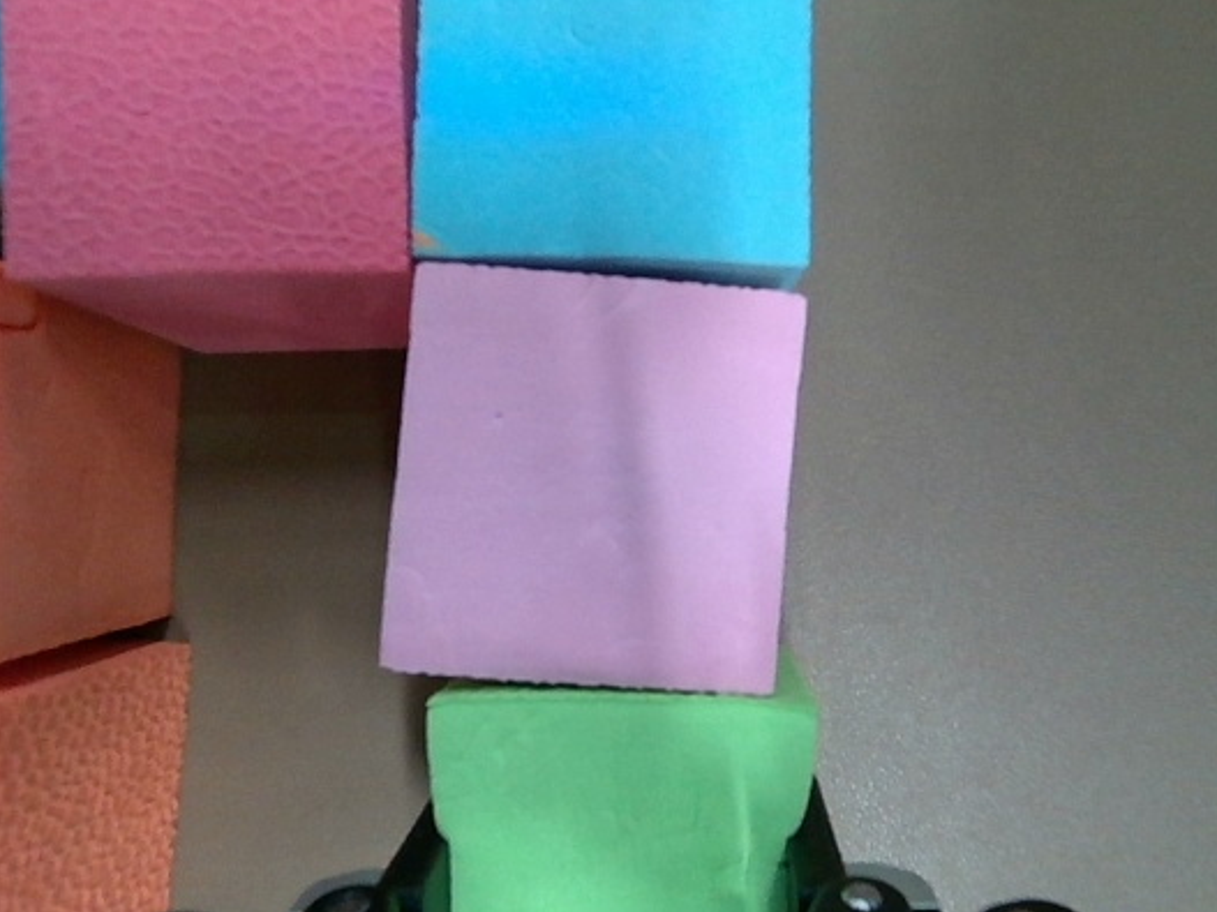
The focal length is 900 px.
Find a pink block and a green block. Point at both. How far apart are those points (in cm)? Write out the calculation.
Pink block: at (587, 516), depth ≈ 13.2 cm
Green block: at (620, 825), depth ≈ 13.1 cm
Difference across the image ≈ 4.6 cm
Depth difference = 13.2 - 13.1 = 0.1 cm
Straight-line distance = √(difference across the image² + depth difference²) = √(4.6² + 0.1²) = 4.6 cm
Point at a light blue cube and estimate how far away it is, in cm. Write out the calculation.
Position in the image: (615, 86)
Edges: (419, 108), (807, 112)
Apparent size = √((807 - 419)² + (112 - 108)²) = 388 px
Actual size ≈ 5.9 cm
Depth = focal length × actual size / apparent size = 900 × 5.9 / 388 = 13.7 cm
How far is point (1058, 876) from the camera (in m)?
0.195
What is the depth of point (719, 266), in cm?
13.7
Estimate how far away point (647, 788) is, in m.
0.131
